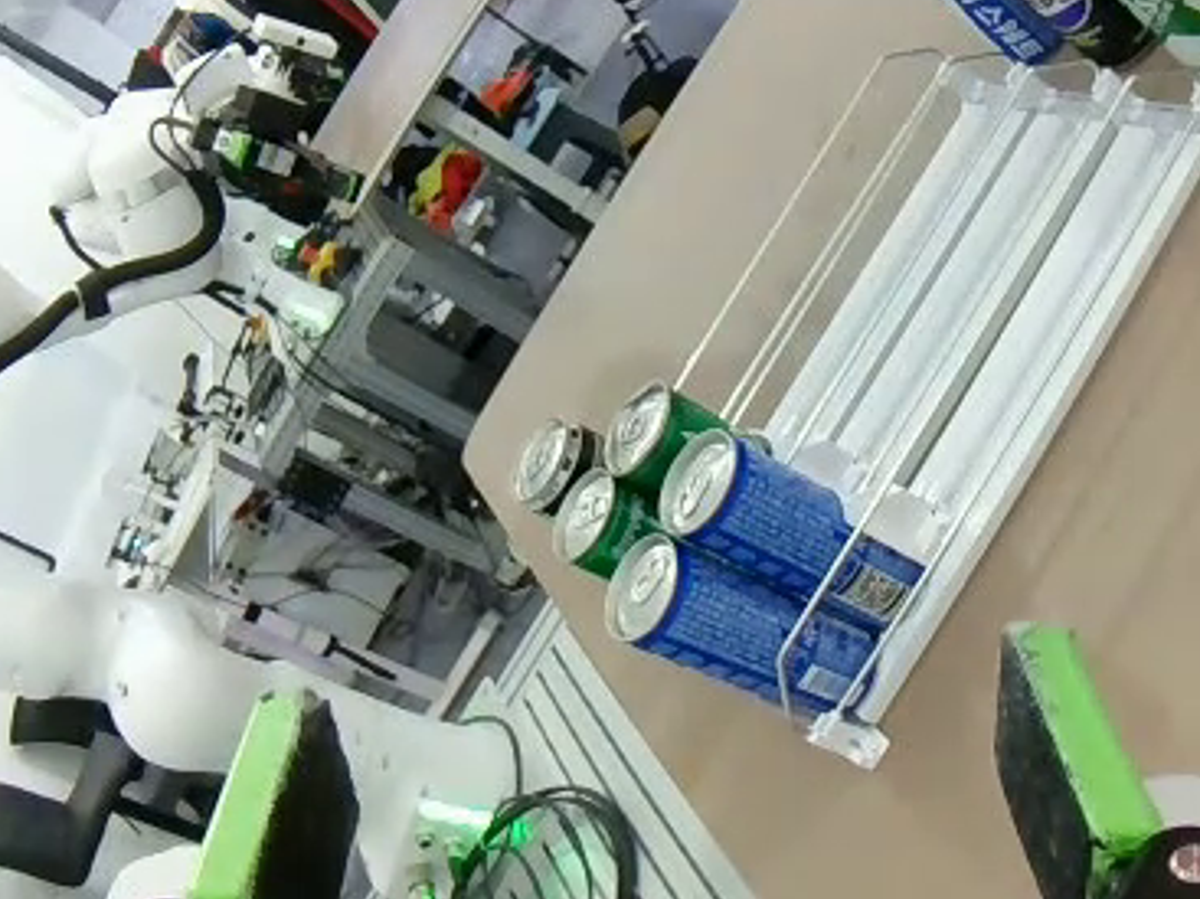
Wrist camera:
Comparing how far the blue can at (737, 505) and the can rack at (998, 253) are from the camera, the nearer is the blue can.
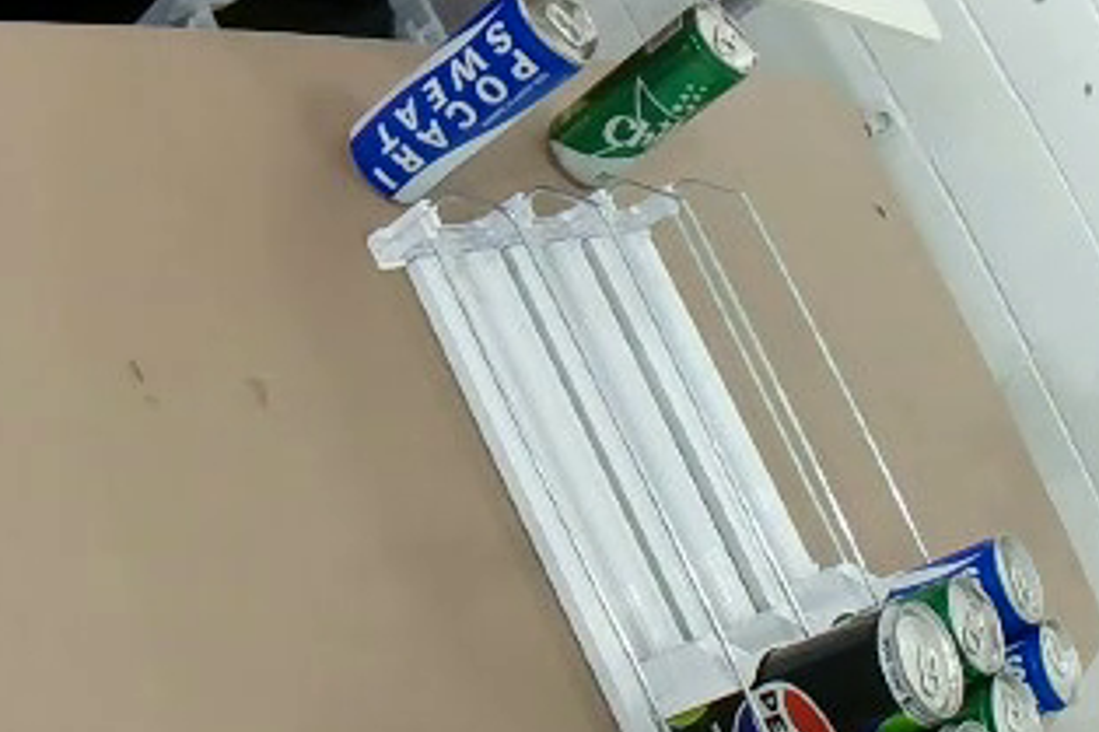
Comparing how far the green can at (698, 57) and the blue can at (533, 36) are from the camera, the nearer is the blue can.
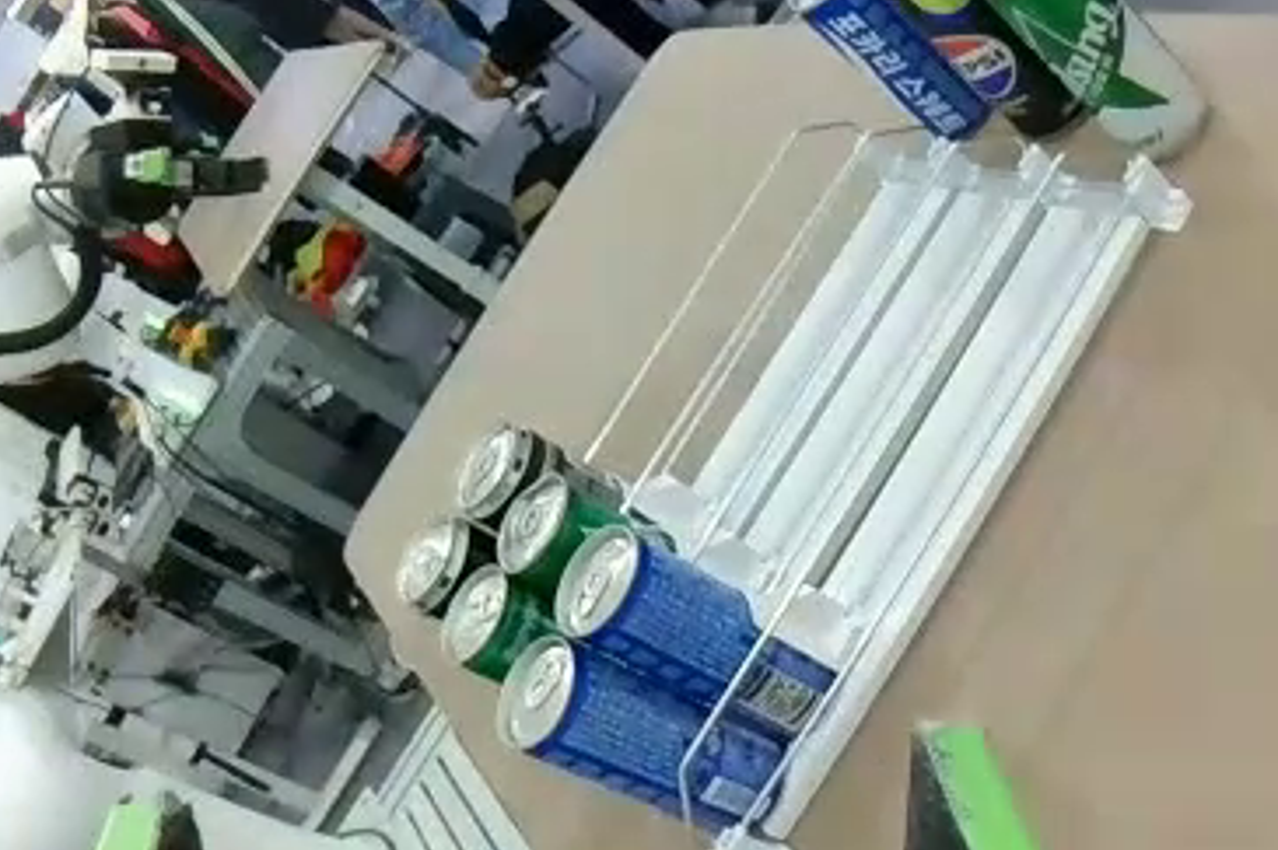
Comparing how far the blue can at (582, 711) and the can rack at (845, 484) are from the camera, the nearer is the blue can.
